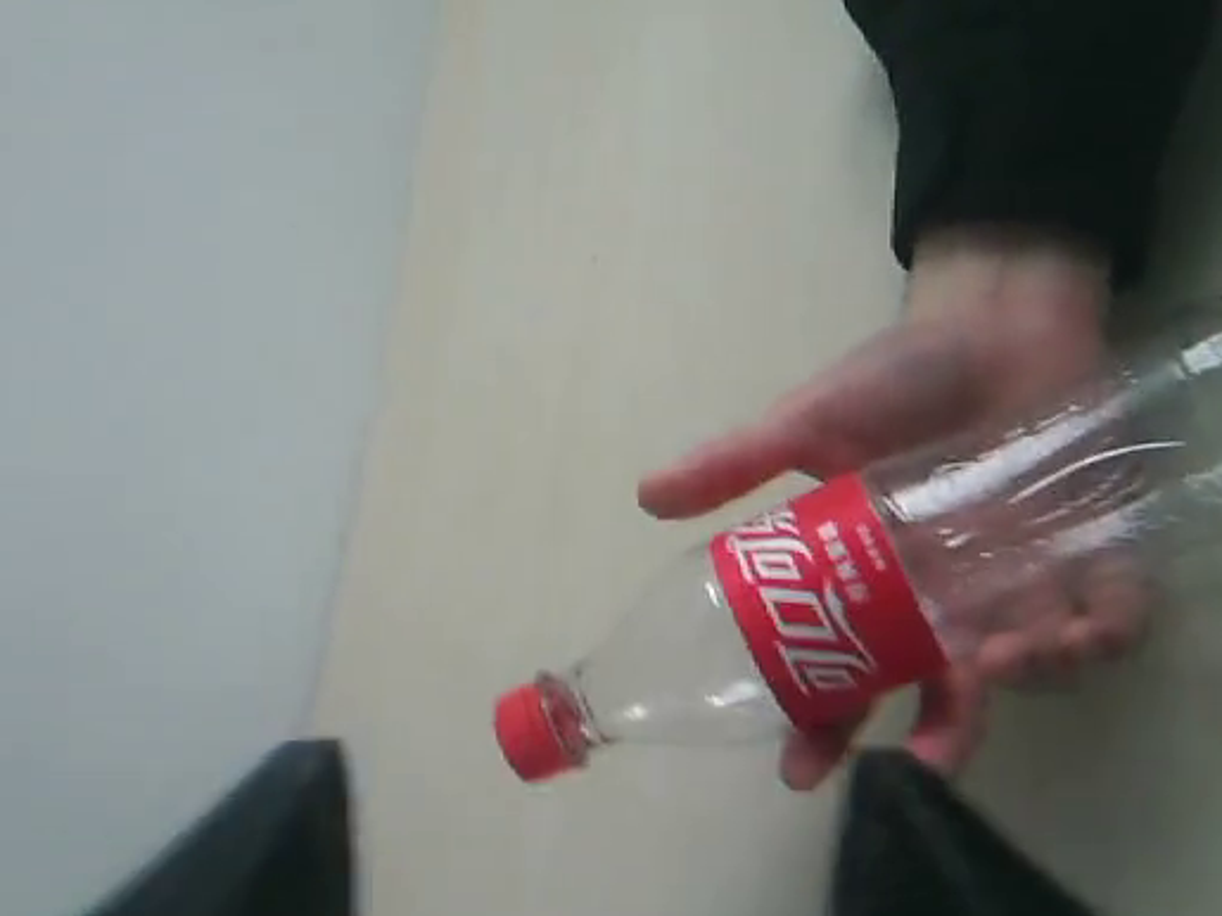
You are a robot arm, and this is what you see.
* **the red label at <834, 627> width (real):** 0.037 metres
